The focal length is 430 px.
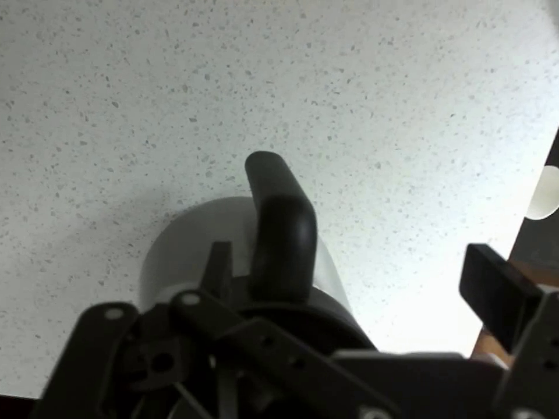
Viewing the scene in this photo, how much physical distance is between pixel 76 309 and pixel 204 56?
226 millimetres

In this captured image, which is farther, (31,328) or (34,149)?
(31,328)

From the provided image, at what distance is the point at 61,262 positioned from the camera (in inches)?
13.06

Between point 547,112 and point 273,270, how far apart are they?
319 millimetres

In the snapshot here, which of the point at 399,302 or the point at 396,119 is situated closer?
the point at 396,119

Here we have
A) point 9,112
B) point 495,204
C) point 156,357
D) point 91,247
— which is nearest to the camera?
point 156,357

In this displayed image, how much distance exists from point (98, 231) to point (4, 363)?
138 millimetres

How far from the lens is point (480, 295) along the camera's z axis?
0.149 meters

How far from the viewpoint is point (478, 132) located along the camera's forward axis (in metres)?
0.367

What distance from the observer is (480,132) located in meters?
0.368

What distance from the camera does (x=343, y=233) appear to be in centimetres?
36.8

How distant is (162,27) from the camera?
0.303 metres

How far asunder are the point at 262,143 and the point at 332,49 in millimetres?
89

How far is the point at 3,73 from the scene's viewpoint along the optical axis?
0.961 ft

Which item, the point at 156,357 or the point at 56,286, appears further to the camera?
the point at 56,286

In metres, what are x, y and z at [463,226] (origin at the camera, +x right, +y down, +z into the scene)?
(0.164, 0.015, 0.388)

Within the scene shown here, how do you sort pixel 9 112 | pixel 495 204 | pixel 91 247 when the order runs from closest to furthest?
1. pixel 9 112
2. pixel 91 247
3. pixel 495 204

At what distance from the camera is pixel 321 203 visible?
357 millimetres

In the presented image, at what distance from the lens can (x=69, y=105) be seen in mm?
305

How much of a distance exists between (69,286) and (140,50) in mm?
192

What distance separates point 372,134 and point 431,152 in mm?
55

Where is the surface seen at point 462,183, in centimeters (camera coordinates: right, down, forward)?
(15.9, -2.3, 37.7)

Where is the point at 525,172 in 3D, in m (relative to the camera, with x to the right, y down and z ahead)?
(0.217, -0.033, 0.385)
